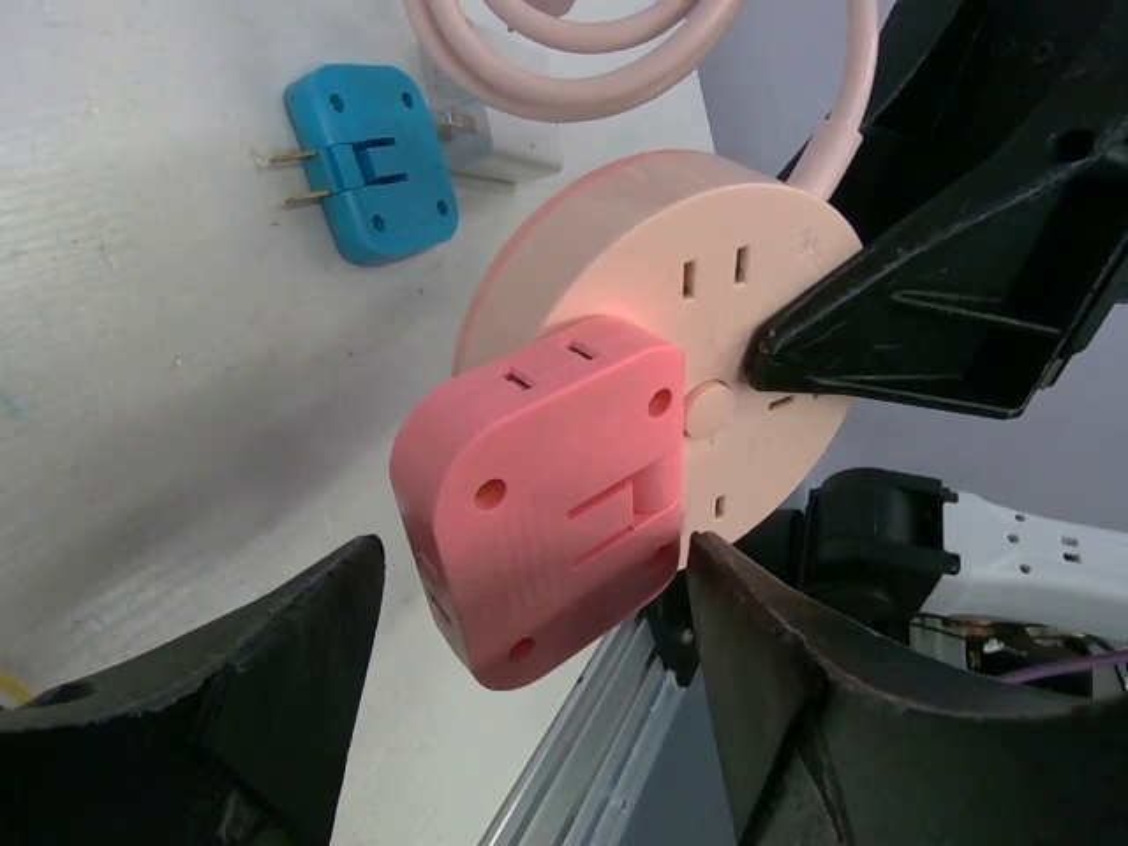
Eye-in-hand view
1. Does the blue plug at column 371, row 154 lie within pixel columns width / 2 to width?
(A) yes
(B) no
B
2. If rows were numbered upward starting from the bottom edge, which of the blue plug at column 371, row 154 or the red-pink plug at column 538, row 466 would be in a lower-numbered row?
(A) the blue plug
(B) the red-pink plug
B
